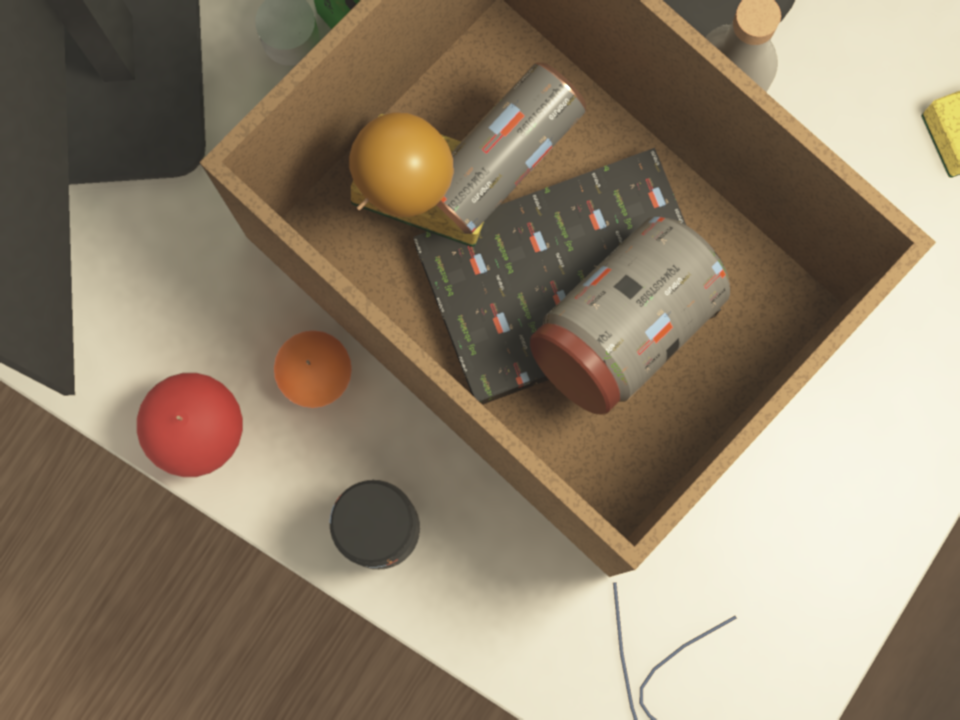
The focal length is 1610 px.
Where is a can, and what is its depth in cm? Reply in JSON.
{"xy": [509, 145], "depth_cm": 118.4}
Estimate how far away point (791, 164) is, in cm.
113.6
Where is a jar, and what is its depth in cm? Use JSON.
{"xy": [630, 314], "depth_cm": 115.8}
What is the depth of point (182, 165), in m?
1.30
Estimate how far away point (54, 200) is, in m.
1.13
